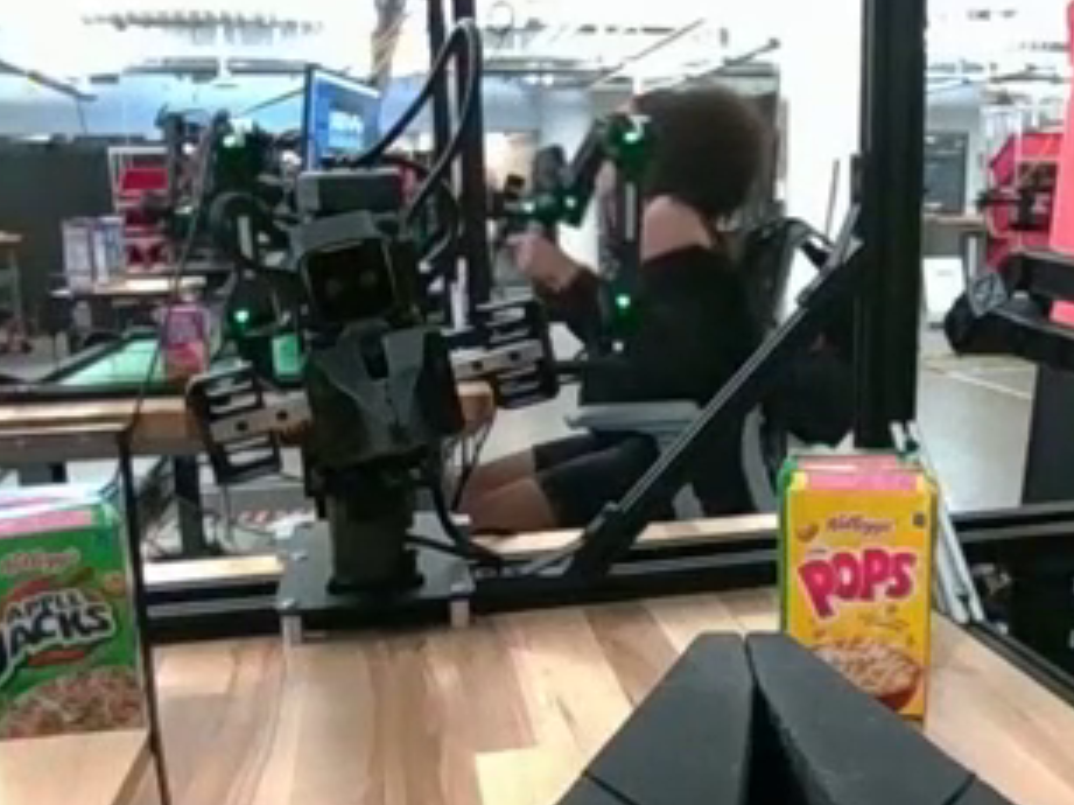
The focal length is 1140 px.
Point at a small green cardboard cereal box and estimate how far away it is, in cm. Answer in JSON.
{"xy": [40, 554], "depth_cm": 48.1}
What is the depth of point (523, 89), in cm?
442.3
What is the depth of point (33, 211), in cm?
446.3
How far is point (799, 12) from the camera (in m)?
4.26
